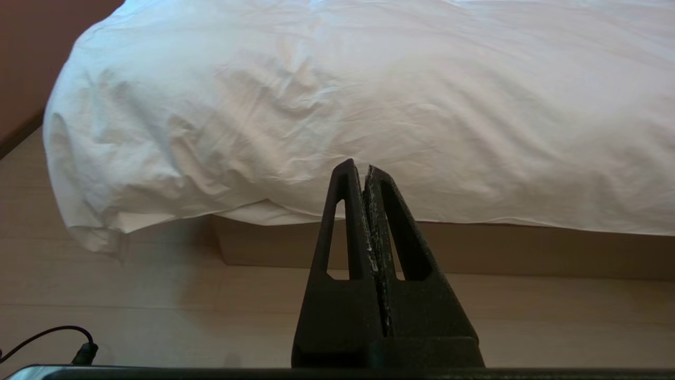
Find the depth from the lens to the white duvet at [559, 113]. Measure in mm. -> 490 millimeters.
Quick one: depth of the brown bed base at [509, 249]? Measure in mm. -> 857 millimeters.
